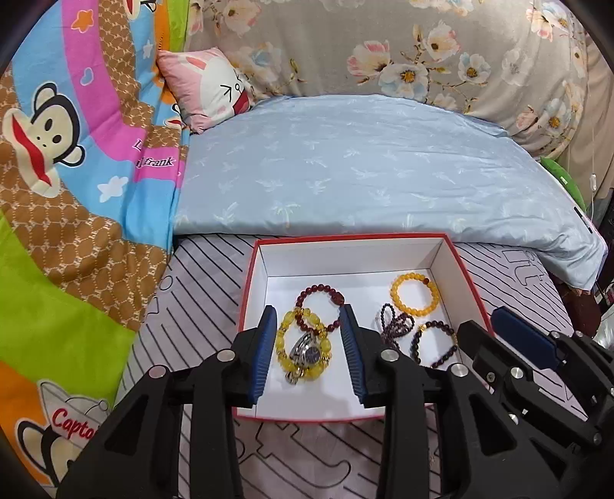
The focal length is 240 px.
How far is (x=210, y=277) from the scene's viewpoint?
0.30 meters

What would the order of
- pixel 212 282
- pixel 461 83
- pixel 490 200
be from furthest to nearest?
pixel 461 83 → pixel 490 200 → pixel 212 282

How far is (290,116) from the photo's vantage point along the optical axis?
702 millimetres

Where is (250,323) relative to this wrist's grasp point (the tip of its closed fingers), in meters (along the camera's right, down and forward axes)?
(-0.053, 0.034, 0.077)

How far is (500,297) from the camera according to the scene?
249mm

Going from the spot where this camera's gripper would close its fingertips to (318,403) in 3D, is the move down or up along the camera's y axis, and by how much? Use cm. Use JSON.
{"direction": "down", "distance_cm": 11.2}

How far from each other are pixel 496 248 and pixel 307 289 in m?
0.34

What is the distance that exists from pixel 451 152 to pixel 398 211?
376 millimetres

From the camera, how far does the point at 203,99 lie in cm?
61.2

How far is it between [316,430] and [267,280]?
190mm

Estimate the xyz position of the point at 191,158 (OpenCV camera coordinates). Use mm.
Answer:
(-286, -225, 503)

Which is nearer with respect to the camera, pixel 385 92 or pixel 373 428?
pixel 373 428

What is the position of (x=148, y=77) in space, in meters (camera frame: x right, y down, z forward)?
(-0.464, -0.502, 0.430)

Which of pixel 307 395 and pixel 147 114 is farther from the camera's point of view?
pixel 147 114

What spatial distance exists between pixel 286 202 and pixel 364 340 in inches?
11.44

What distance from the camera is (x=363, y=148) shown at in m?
0.50

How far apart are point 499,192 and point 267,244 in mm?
513

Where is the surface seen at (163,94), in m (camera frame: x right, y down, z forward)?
(-0.465, -0.502, 0.537)

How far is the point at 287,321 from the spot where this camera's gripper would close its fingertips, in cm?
12.8

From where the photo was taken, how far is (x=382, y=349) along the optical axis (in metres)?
0.08

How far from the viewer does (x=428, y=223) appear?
314mm

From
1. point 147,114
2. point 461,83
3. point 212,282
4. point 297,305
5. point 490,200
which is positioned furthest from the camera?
point 461,83

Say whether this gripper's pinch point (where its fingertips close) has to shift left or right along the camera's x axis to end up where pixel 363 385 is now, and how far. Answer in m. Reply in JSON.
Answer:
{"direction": "right", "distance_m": 0.019}

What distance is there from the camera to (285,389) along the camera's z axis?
0.20m

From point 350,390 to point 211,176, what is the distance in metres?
0.43

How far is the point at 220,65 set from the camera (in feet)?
2.08

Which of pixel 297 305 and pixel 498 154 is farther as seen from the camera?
pixel 498 154
